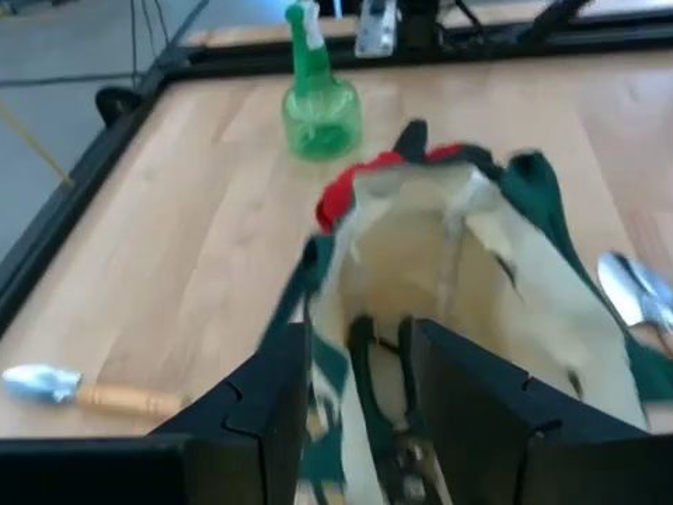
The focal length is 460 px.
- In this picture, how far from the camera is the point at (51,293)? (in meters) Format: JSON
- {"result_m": 0.422}
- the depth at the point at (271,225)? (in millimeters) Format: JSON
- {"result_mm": 451}
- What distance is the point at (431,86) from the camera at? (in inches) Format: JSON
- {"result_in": 23.2}
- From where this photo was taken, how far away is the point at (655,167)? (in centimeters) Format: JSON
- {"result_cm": 44.5}
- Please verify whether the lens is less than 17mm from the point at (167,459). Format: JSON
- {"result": false}
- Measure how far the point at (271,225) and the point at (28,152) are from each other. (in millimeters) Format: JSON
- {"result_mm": 2435}
